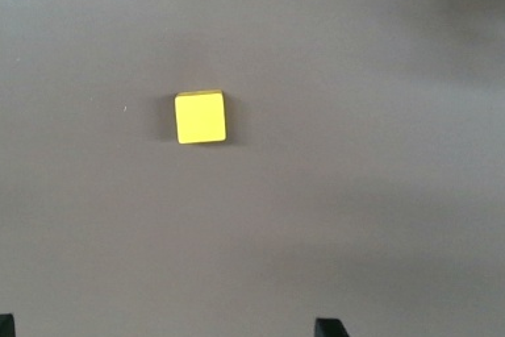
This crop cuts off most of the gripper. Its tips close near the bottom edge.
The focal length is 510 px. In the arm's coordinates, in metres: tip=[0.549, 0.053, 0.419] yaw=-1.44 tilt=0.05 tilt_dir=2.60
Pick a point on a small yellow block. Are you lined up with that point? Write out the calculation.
Small yellow block: pixel (201, 116)
Spot straight below the gripper: (201, 143)
Gap right in the image: about 0.001 m
Gap up in the image: about 0.029 m
Image right, in the arm's axes = (cos(yaw), sin(yaw)) = (cos(-1.44), sin(-1.44)) = (0.130, -0.991)
Image up, in the arm's axes = (-sin(yaw), cos(yaw)) = (0.991, 0.130)
Move = gap right * image right + gap up * image up = 0.001 * (0.130, -0.991) + 0.029 * (0.991, 0.130) = (0.029, 0.003) m
Goal = tip + move = (0.549, 0.053) + (0.029, 0.003) = (0.578, 0.056) m
Length of the move = sqrt(0.029^2 + 0.003^2) = 0.029 m
Lined up (within 0.02 m)? 0.029 >= 0.02, so no
